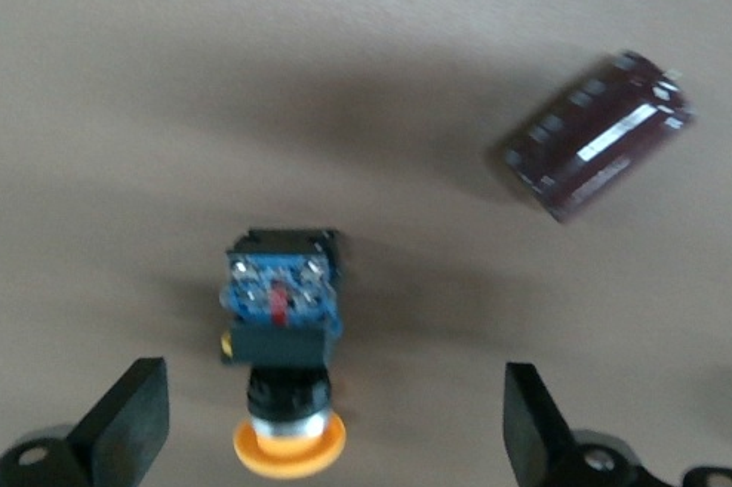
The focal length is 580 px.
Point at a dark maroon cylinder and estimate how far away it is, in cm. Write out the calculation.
Pixel: (587, 138)
Edges: (527, 186), (666, 75)
Size in pixels = √((666 - 527)² + (186 - 75)²) = 178 px
Real size ≈ 5.2 cm
Depth = focal length × real size / size in pixels = 580 × 5.2 / 178 = 16.9 cm
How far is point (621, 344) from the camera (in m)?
0.209
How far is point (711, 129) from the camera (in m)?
0.191
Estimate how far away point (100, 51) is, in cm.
19.7
